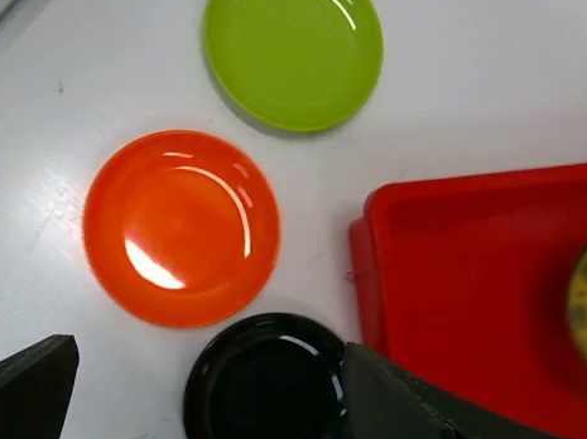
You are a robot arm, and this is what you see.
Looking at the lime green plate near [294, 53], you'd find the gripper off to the left in this shot.
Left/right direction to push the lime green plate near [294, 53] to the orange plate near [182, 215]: left.
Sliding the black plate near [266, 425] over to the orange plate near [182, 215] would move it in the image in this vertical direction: up.
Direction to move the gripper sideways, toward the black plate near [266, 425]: right.
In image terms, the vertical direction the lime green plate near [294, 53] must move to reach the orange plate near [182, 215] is down.
